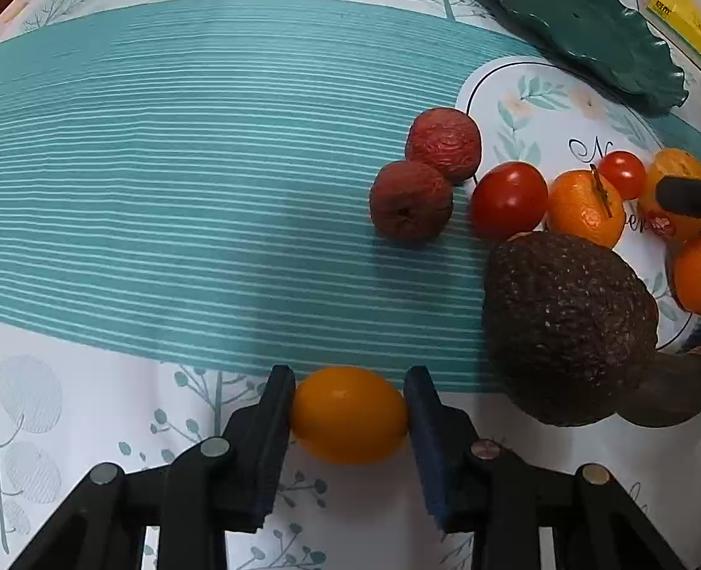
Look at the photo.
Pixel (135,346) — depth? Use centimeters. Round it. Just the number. 12
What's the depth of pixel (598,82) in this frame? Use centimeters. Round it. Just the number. 21
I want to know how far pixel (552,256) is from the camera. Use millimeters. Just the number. 99
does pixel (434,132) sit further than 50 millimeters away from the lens yep
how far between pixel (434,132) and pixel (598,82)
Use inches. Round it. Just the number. 8
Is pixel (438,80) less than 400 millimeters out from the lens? yep
